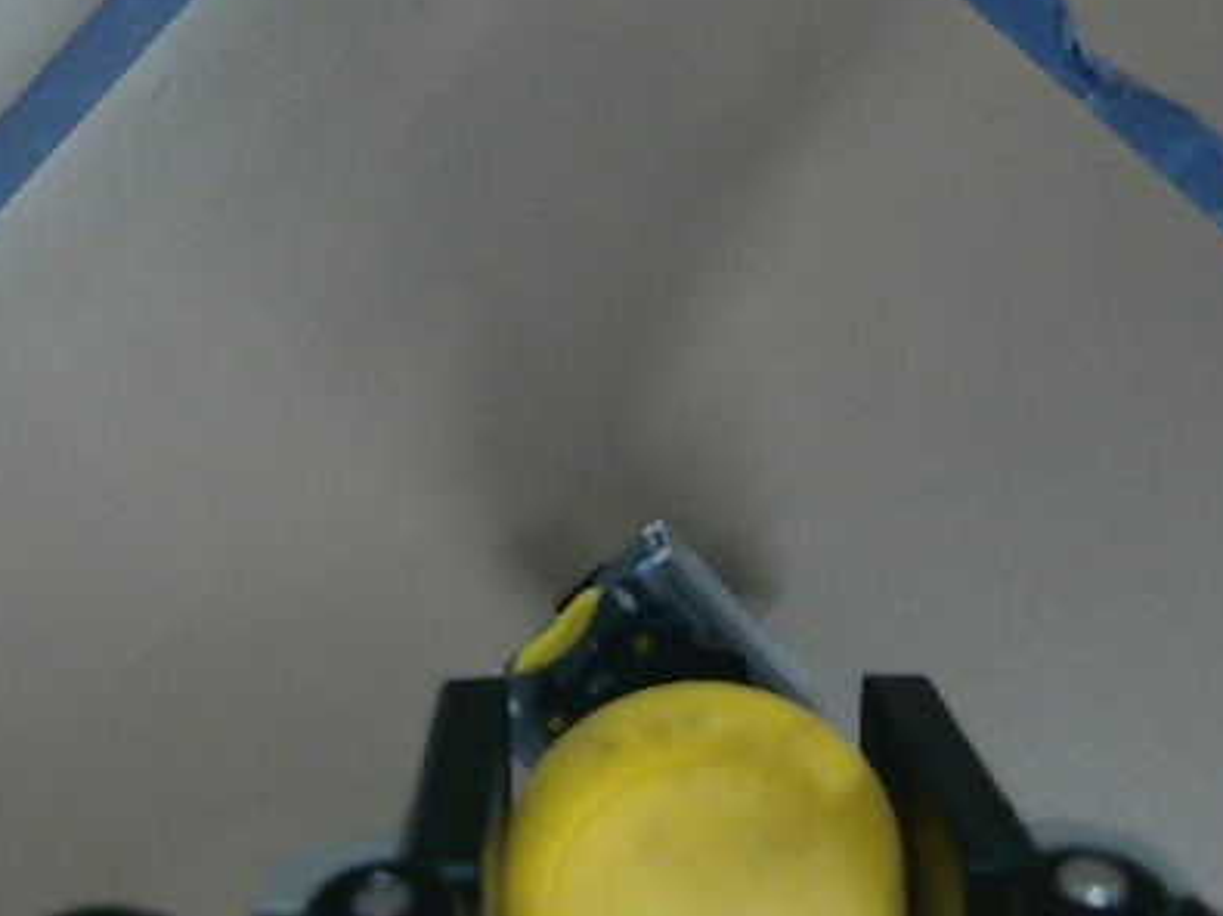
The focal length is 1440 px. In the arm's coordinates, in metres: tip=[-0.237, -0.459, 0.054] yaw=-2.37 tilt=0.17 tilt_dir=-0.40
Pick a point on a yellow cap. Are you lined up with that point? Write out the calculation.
Yellow cap: pixel (698, 852)
Where the gripper would land: (685, 765)
Gap right in the image ≈ 0.001 m
Gap up in the image ≈ -0.001 m
Image right, in the arm's axes = (cos(yaw), sin(yaw)) = (cos(-2.37), sin(-2.37)) = (-0.717, -0.697)
Image up, in the arm's axes = (-sin(yaw), cos(yaw)) = (0.697, -0.717)
Move = gap right × image right + gap up × image up = 0.001 × (-0.717, -0.697) + (-0.001) × (0.697, -0.717) = (-0.001, 0.000) m
Goal = tip + move = (-0.237, -0.459) + (-0.001, 0.000) = (-0.238, -0.459) m
Length of the move = √((-0.001)² + 0.000²) = 0.001 m
Lined up (within 0.02 m)? 0.001 < 0.02, so yes
